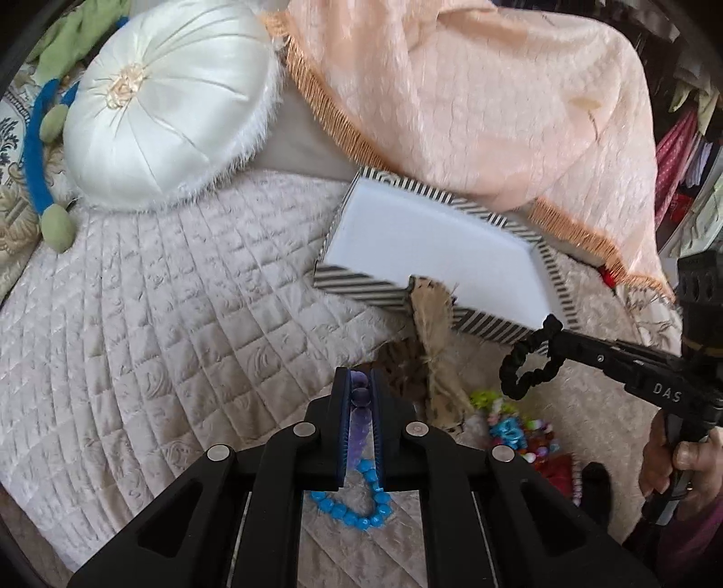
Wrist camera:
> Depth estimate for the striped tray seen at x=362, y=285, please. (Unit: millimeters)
about 248 millimeters
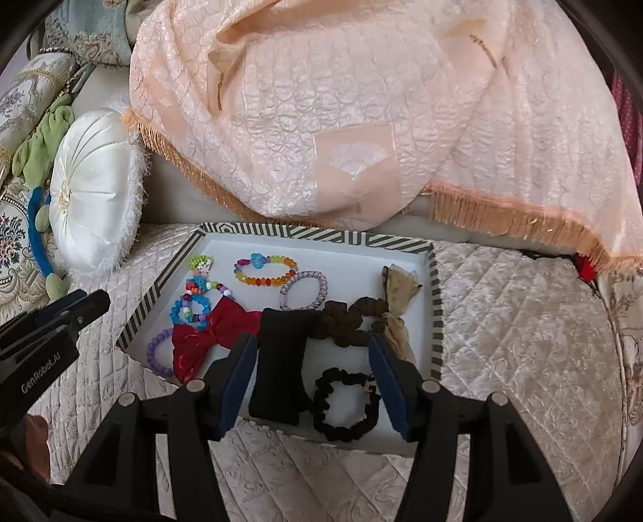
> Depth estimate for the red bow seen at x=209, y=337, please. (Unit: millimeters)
about 227 millimeters
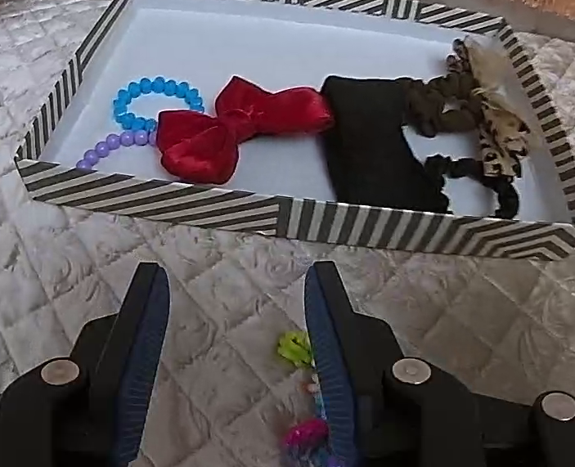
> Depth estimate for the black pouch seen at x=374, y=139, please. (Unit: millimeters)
about 278 millimeters
